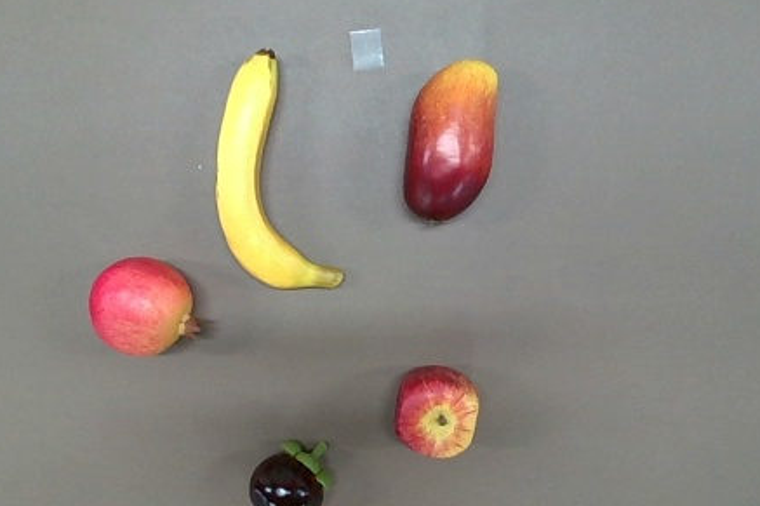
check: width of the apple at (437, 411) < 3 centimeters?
nope
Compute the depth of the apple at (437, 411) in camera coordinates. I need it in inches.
About 20.0 inches.
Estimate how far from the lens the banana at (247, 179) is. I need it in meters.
Approximately 0.519 meters.
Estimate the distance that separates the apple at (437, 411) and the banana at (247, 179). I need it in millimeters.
Estimated: 228 millimeters.
